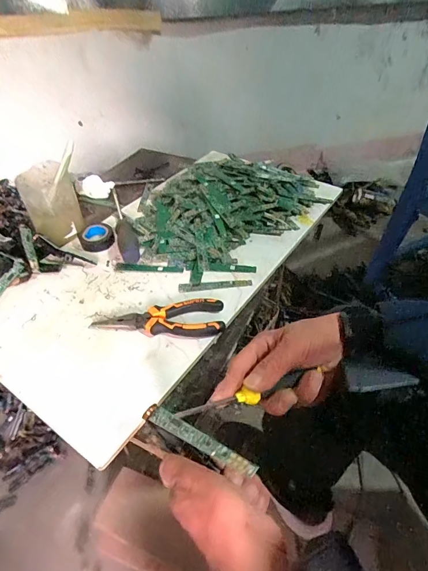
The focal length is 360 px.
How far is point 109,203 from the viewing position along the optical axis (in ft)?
2.112

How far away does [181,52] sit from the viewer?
3.432ft

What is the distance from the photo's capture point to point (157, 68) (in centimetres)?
111.2

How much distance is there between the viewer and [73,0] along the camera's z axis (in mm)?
991

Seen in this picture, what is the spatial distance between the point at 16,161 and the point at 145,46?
1.927ft

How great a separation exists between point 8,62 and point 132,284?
0.985 metres

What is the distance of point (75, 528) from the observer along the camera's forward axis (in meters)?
0.662

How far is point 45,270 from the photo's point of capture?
1.670 ft

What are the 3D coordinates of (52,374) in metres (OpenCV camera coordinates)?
(-0.180, 0.099, 0.402)

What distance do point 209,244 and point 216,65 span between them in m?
0.802

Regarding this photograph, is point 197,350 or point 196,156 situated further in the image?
point 196,156

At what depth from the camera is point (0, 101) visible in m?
1.124

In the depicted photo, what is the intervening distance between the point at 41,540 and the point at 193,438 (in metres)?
0.577

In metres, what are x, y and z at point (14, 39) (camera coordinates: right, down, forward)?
(-0.564, -0.696, 1.021)

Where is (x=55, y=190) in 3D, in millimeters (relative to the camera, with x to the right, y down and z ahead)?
(-224, -134, 511)

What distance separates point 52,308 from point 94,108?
963 mm

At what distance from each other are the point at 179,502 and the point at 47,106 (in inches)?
49.74

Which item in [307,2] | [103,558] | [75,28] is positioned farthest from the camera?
[75,28]

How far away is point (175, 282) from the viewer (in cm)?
49.7

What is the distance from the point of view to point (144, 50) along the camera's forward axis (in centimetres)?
106.3

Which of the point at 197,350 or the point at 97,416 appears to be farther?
the point at 197,350

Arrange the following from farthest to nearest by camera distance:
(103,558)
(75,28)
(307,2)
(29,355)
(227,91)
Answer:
(227,91) → (75,28) → (307,2) → (103,558) → (29,355)

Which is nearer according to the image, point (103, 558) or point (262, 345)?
point (262, 345)
